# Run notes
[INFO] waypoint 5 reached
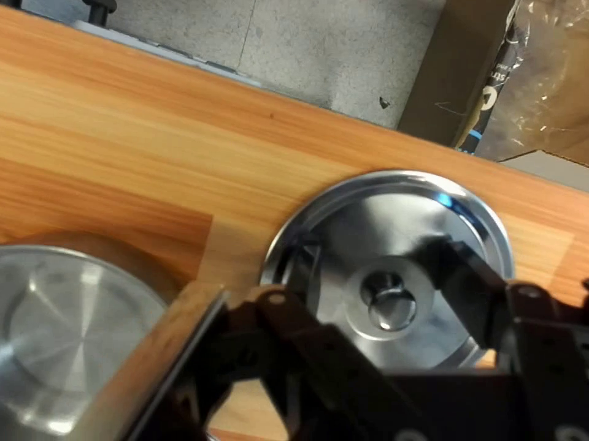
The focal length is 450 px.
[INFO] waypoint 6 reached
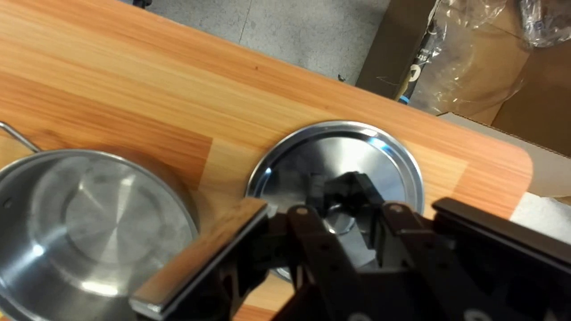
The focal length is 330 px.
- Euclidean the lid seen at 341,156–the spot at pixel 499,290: 0.091 meters.
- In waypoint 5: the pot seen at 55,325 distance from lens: 0.171 meters.
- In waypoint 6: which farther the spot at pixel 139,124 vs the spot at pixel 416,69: The spot at pixel 416,69.
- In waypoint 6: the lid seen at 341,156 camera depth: 0.173 meters.
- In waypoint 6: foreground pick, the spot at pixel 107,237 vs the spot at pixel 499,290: The spot at pixel 499,290.
